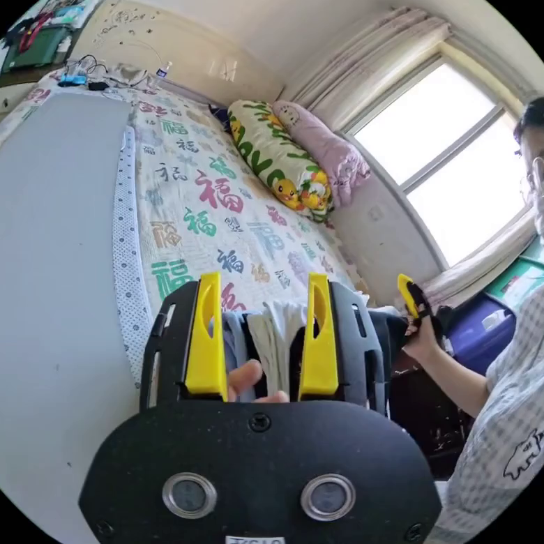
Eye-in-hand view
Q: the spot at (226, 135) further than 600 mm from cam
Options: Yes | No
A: Yes
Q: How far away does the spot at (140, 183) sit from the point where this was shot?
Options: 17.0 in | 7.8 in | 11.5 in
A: 17.0 in
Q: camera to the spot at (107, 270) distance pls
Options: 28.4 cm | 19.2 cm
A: 28.4 cm
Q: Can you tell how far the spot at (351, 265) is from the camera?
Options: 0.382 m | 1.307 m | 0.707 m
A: 1.307 m
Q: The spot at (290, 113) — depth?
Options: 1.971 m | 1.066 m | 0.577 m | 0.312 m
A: 1.066 m
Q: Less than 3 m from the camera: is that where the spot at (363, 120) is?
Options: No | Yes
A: Yes
